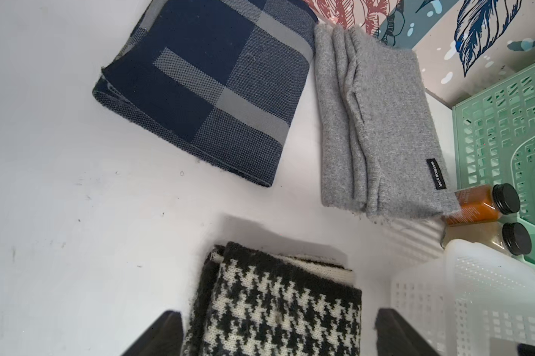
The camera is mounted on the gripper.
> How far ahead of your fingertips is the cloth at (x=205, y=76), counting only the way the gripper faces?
About 0.275 m.
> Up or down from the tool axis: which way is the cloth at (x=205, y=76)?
Up.
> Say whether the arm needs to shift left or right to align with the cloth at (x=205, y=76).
Left.
